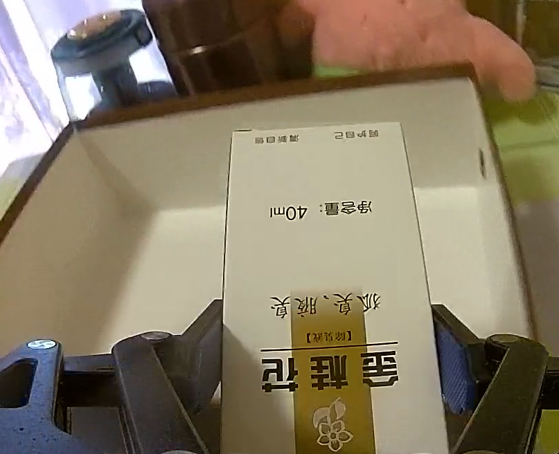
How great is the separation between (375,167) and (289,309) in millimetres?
48

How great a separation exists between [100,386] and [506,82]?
419mm

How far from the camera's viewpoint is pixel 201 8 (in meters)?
0.402

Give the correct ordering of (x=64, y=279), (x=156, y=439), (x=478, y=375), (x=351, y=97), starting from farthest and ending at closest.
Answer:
1. (x=64, y=279)
2. (x=351, y=97)
3. (x=478, y=375)
4. (x=156, y=439)

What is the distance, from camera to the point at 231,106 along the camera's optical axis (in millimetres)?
390

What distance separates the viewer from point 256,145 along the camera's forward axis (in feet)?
0.498

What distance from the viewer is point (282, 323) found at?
0.409ft

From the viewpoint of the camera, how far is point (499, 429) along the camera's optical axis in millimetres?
64

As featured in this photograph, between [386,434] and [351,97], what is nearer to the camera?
[386,434]

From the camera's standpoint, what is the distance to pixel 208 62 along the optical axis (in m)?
0.433

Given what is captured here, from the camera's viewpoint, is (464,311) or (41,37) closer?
(464,311)

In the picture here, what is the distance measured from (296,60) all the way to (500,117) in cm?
20.6

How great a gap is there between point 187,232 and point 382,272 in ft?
1.162

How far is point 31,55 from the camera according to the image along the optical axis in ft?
4.663

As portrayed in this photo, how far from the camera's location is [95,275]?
446 mm

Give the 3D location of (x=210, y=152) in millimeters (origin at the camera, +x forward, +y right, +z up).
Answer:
(428, -58, 61)

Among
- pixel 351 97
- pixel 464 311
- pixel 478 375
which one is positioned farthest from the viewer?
pixel 351 97

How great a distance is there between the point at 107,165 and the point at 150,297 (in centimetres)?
13.1

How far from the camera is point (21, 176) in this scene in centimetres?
61.8

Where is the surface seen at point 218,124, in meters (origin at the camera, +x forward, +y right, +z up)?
(0.405, -0.049, 0.081)

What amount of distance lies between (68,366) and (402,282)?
8.0 cm

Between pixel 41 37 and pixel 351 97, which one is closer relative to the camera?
pixel 351 97

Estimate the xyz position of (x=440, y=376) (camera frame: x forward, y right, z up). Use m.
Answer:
(0.114, 0.037, -0.036)
